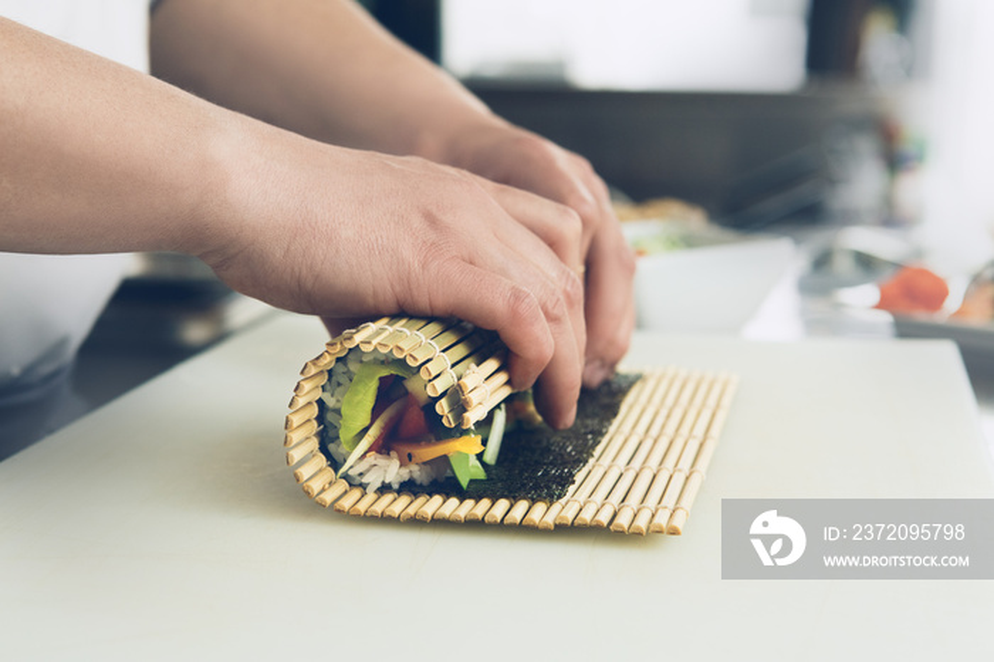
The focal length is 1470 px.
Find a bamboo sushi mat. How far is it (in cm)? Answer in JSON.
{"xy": [599, 490], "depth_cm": 56.5}
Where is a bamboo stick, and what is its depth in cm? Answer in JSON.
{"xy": [645, 455], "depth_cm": 61.1}
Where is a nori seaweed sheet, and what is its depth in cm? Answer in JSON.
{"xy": [540, 451], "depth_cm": 61.9}
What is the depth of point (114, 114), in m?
0.521
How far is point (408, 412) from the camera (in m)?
0.588
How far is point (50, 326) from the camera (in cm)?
71.7
